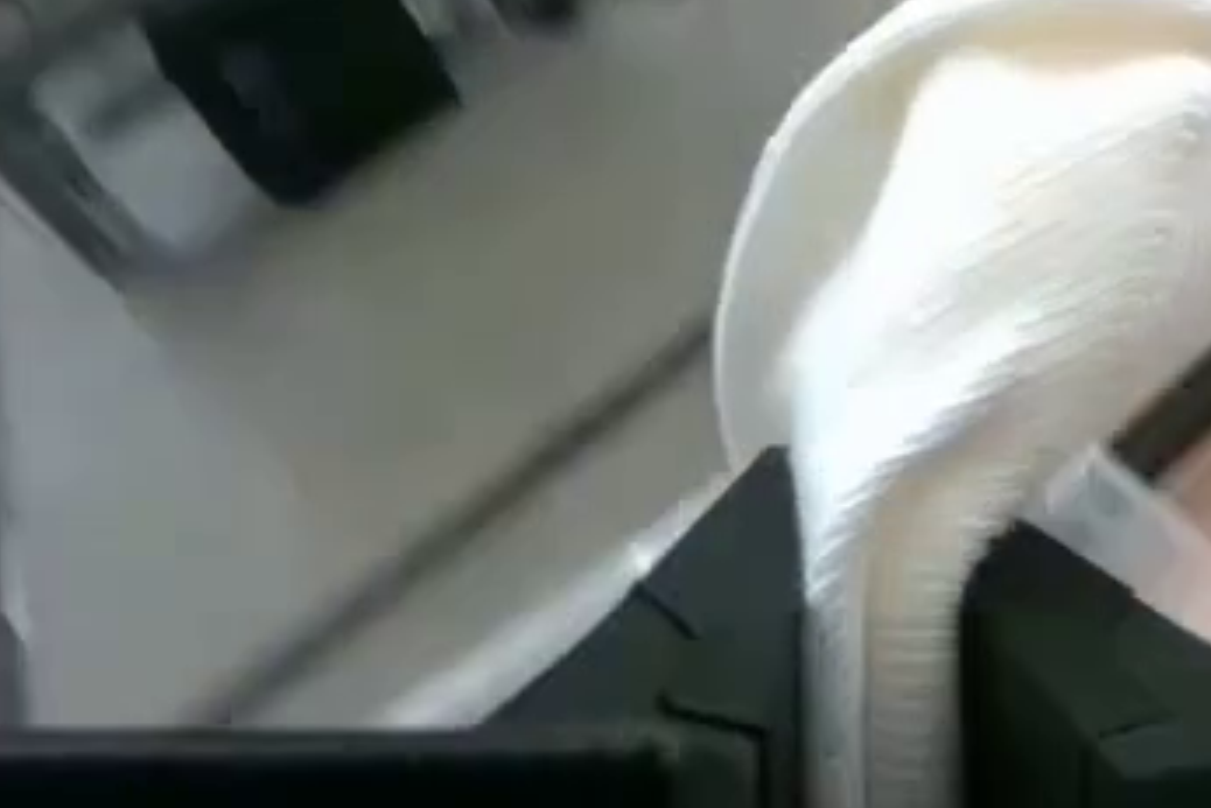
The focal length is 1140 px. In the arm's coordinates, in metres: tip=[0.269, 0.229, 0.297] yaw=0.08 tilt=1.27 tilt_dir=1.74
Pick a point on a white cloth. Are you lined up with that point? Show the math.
White cloth: at (1020, 260)
Spot straight below the gripper: (849, 497)
Error right in the picture: about 0.021 m
Error up in the picture: about -0.004 m
Picture right, in the arm's axes = (cos(yaw), sin(yaw)) = (cos(0.08), sin(0.08)) = (0.997, 0.080)
Picture up, in the arm's axes = (-sin(yaw), cos(yaw)) = (-0.080, 0.997)
Move = error right * picture right + error up * picture up = 0.021 * (0.997, 0.080) + (-0.004) * (-0.080, 0.997) = (0.021, -0.002) m
New position = tip + move = (0.269, 0.229) + (0.021, -0.002) = (0.290, 0.227) m
Distance to move = sqrt(0.021^2 + (-0.002)^2) = 0.021 m
Lined up (within 0.02 m)? 0.021 >= 0.02, so no
